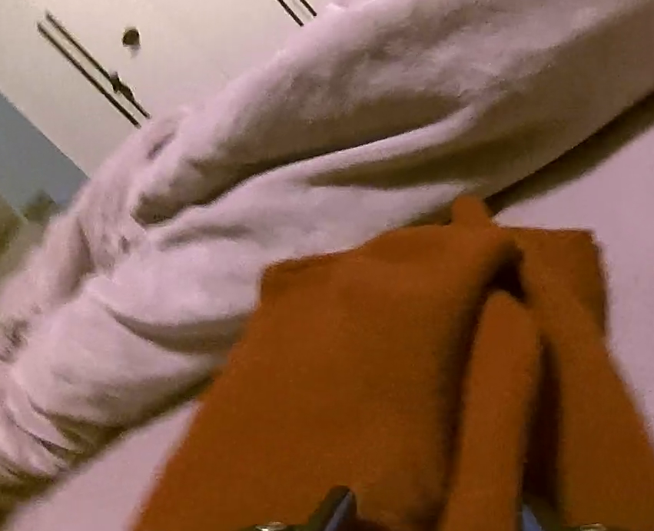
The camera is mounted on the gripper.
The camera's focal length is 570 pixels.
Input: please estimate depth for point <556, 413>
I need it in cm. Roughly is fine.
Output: Roughly 16 centimetres.
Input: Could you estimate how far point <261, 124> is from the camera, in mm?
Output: Roughly 398 millimetres.
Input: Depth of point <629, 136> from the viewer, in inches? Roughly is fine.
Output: Roughly 11 inches.
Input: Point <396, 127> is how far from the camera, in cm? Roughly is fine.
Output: Roughly 35 centimetres.
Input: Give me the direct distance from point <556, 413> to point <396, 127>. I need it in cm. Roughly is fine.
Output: Roughly 23 centimetres.
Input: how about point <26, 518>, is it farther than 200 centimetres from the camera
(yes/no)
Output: No.
